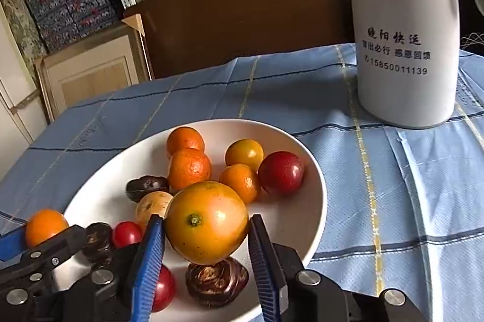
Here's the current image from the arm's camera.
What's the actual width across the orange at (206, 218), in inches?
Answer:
1.3
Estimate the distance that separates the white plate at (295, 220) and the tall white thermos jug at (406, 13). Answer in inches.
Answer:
9.0
